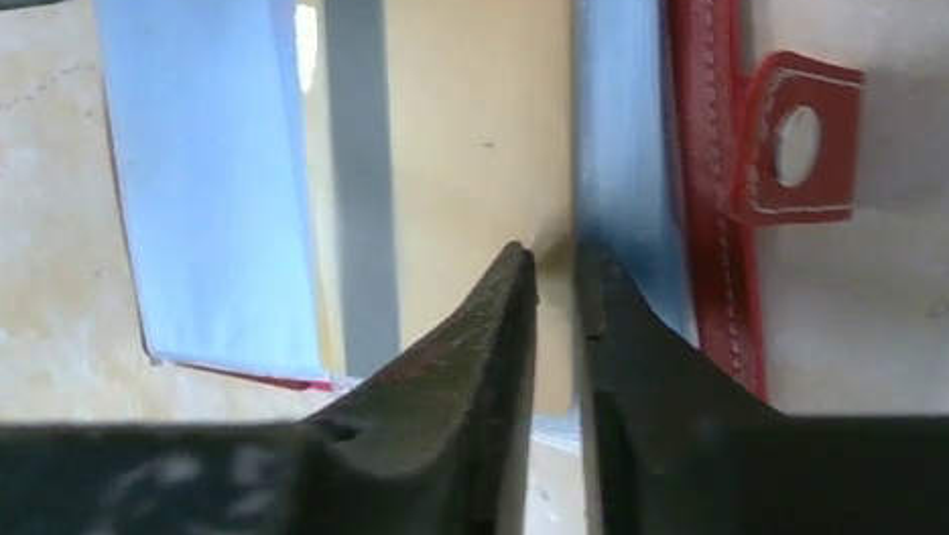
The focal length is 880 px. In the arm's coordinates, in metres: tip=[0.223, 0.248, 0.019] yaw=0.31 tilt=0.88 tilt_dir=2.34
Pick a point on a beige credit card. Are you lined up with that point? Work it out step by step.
Beige credit card: at (435, 70)
Going straight down, the gripper lands at: (575, 252)
Offset right in the picture ≈ -0.028 m
Offset up in the picture ≈ 0.031 m
Picture right, in the arm's axes = (cos(yaw), sin(yaw)) = (cos(0.31), sin(0.31)) = (0.952, 0.305)
Picture up, in the arm's axes = (-sin(yaw), cos(yaw)) = (-0.305, 0.952)
Move = offset right × picture right + offset up × picture up = -0.028 × (0.952, 0.305) + 0.031 × (-0.305, 0.952) = (-0.036, 0.021) m
Goal = tip + move = (0.223, 0.248) + (-0.036, 0.021) = (0.187, 0.269) m
Length of the move = √((-0.036)² + 0.021²) = 0.042 m
Lined up (within 0.02 m)? 0.042 ≥ 0.02, so no
